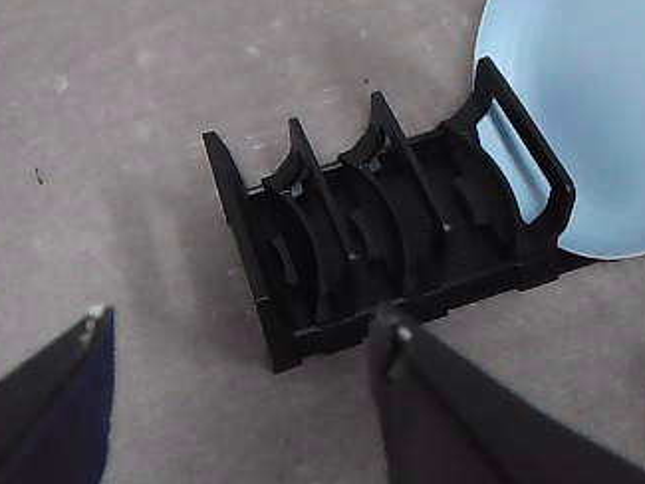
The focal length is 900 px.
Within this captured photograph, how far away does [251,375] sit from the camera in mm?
517

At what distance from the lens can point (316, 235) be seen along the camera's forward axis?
0.535 meters

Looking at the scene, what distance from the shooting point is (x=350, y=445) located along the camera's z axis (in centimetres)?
49.2

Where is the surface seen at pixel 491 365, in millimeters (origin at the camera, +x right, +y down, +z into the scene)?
(91, 67, 512)

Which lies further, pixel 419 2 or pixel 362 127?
pixel 419 2

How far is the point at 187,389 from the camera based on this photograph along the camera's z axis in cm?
51.5

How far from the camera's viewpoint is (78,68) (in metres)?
0.661

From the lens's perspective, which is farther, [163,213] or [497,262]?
[163,213]

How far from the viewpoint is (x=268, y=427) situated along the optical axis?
501 millimetres

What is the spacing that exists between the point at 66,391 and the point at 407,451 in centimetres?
4.2

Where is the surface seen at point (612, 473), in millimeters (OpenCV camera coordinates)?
(27, 21, 89)

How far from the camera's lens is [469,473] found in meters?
0.096

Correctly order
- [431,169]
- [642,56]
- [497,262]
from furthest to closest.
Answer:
[431,169]
[497,262]
[642,56]

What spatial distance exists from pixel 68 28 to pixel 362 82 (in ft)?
0.790

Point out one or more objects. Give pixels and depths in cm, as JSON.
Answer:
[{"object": "black plate rack", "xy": [387, 233], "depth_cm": 53.8}, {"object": "light blue plate", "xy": [634, 56], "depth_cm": 49.3}]

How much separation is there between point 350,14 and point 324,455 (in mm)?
335

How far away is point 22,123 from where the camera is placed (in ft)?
2.084

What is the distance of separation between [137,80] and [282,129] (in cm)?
12.3
